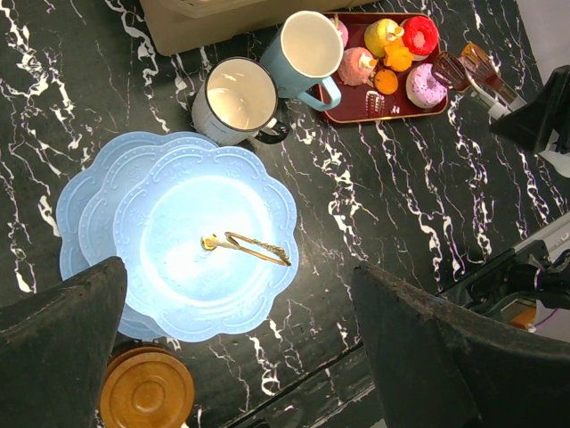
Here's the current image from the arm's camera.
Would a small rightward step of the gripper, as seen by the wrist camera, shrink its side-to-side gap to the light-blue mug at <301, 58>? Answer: Yes
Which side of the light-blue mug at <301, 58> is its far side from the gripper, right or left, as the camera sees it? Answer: Right
